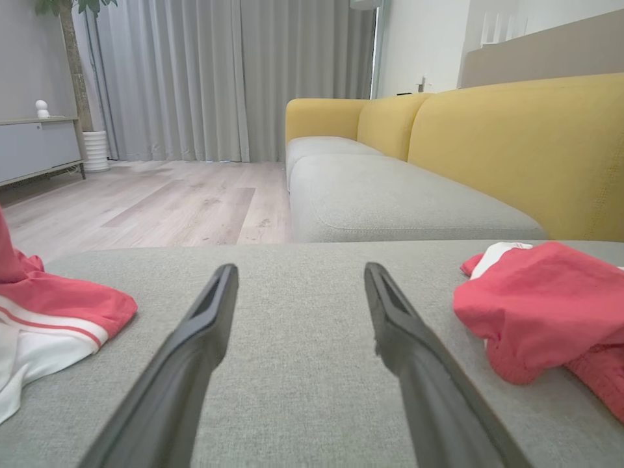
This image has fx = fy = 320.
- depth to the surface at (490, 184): 1.034 metres
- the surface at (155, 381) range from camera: 0.062 metres
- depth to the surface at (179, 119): 3.549 metres
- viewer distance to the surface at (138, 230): 1.562 metres
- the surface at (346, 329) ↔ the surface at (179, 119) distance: 3.853 metres
